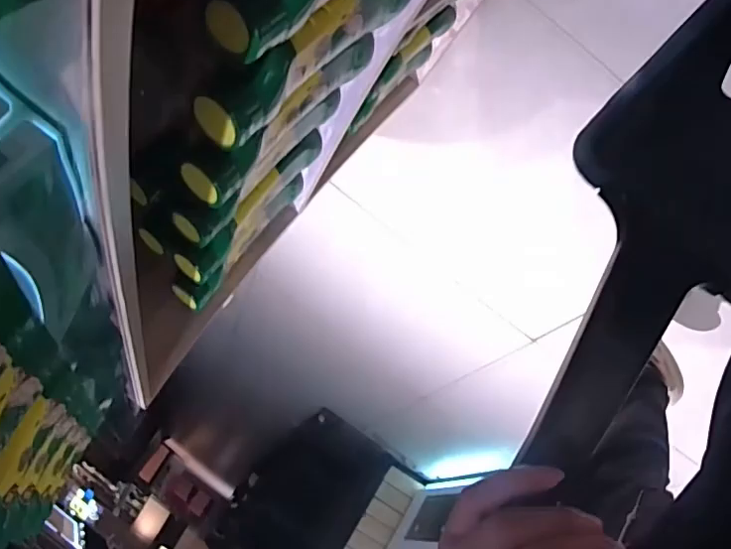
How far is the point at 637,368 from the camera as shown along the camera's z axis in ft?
1.008

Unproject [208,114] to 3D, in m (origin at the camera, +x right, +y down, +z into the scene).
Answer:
(-0.114, -0.108, 0.412)

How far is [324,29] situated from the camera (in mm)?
433

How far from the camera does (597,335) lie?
31.4cm

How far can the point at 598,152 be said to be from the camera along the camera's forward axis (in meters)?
0.330

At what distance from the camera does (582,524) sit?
25.1 centimetres

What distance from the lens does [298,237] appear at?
2.098m

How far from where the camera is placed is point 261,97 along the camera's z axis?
41.0 centimetres

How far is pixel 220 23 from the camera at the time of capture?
33.4 centimetres

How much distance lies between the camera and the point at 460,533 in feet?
0.909
